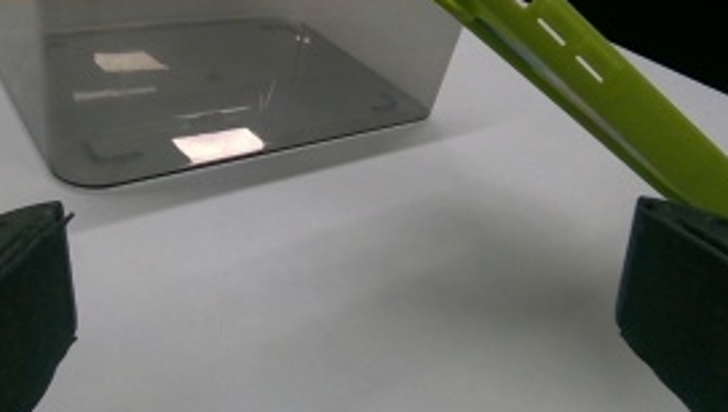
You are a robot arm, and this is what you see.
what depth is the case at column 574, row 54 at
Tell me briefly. Looks like 15.7 centimeters.
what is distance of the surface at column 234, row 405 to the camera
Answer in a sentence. I'd say 17.2 centimeters.
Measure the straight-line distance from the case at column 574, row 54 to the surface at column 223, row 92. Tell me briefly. Around 14.2 centimeters.
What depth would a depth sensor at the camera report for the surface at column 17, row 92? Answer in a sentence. I'd estimate 24.7 centimeters.
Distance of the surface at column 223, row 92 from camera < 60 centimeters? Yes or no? yes
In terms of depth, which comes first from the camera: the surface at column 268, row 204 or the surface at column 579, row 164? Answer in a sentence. The surface at column 268, row 204 sits closer.
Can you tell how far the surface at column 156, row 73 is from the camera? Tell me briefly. Approximately 21.5 centimeters.
